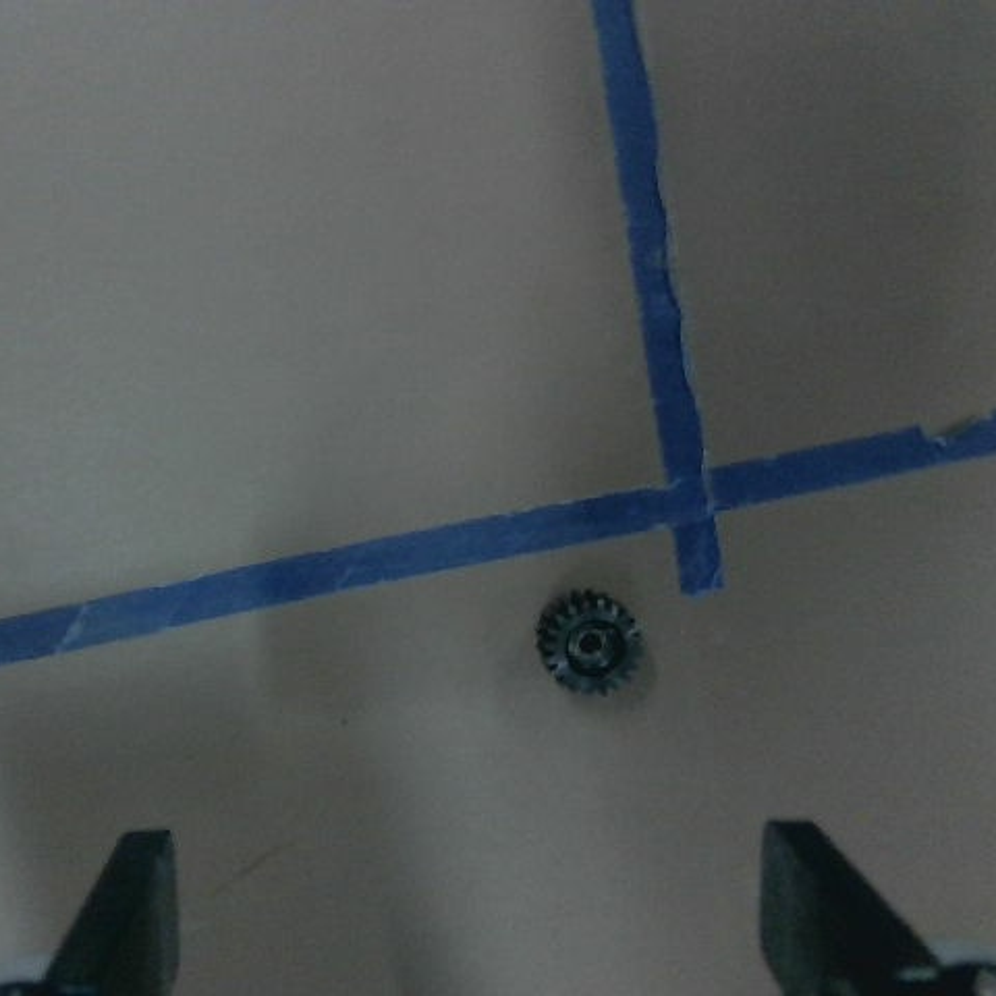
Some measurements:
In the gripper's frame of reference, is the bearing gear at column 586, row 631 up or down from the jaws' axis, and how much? Up 0.9in
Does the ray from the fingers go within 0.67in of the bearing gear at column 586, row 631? No
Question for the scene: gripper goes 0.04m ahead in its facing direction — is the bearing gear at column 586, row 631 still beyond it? Yes
